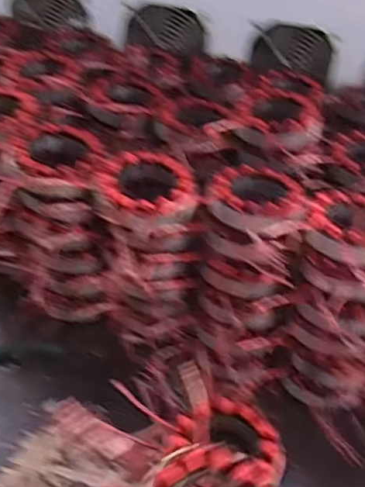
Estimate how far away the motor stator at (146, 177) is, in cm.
50.2
